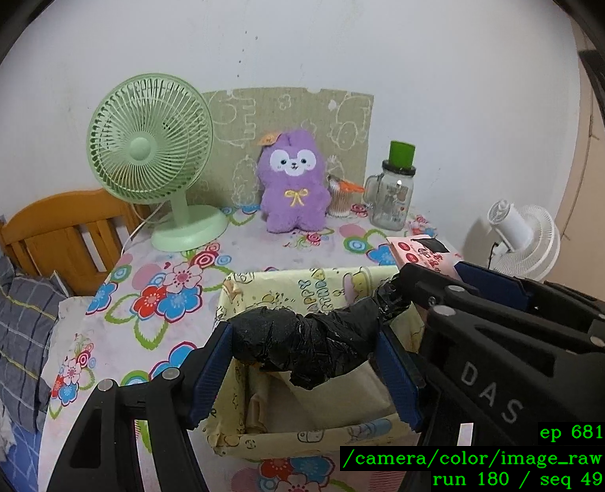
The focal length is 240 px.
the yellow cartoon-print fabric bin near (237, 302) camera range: 8.7 inches.
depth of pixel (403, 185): 17.6 inches.
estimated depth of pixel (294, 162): 17.9 inches.
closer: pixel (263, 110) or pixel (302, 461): Pixel (302, 461).
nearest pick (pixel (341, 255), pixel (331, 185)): Pixel (341, 255).
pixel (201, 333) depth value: 10.8 inches.
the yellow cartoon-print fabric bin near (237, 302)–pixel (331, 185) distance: 14.8 inches.
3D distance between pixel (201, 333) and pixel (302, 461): 7.7 inches.
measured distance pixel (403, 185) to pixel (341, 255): 7.6 inches.
